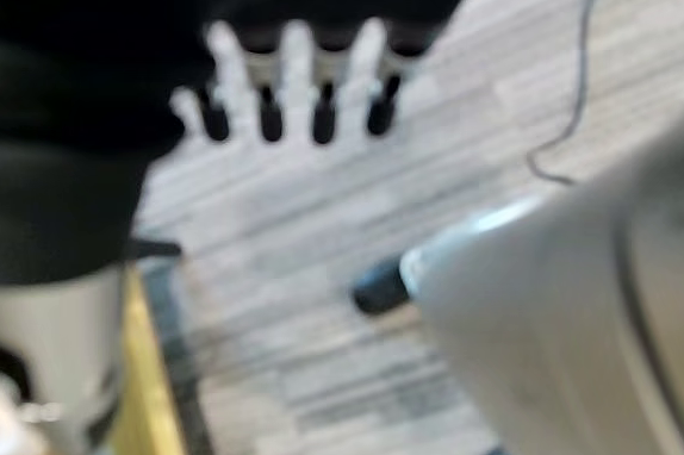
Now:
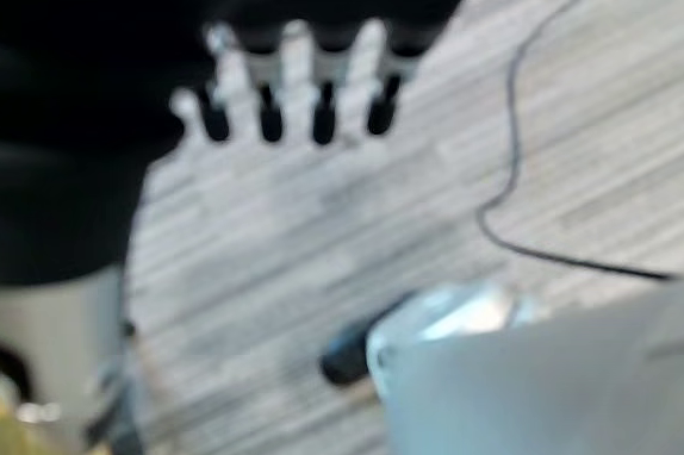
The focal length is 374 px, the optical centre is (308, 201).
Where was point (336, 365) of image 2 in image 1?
[367, 295]
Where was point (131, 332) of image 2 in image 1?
[178, 253]
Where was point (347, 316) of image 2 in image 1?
[382, 252]
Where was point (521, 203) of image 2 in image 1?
[580, 149]
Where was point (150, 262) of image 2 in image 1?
[196, 190]
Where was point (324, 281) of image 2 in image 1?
[362, 218]
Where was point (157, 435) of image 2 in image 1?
[199, 343]
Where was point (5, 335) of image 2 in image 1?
on the gripper
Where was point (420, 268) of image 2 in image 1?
[461, 211]
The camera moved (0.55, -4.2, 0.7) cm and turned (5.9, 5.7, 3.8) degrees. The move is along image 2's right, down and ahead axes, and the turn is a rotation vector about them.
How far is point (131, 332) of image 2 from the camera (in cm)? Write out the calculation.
Same point in image 1: (178, 253)
Lens distortion: small
With the camera's turn undone = (178, 253) rotated by (-5.9, -5.7, -3.8) degrees = (137, 306)
Shift in y = 306 - 332 = -26 px
Pixels from centre = 306 - 201 = 105 px
Depth = (focal length · move down - pixels from centre · move ahead) / shift = (374 · (-4.2) - 105 · 0.7) / (-26) = (-1570.8 - 73.5) / (-26) = -1644.3 / (-26) = 63.2 cm
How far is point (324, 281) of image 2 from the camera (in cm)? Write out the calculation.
Same point in image 1: (362, 218)
Lens distortion: small
With the camera's turn undone = (362, 218) rotated by (-5.9, -5.7, -3.8) degrees = (327, 254)
Shift in y = 254 - 281 = -27 px
Pixels from centre = 254 - 201 = 53 px
Depth = (focal length · move down - pixels from centre · move ahead) / shift = (374 · (-4.2) - 53 · 0.7) / (-27) = (-1570.8 - 37.1) / (-27) = -1607.9 / (-27) = 59.6 cm
